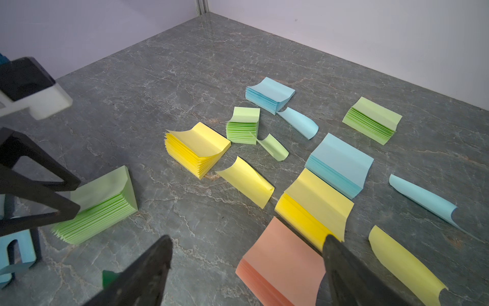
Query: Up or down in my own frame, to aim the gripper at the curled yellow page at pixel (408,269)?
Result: down
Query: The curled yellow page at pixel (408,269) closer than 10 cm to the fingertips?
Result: no
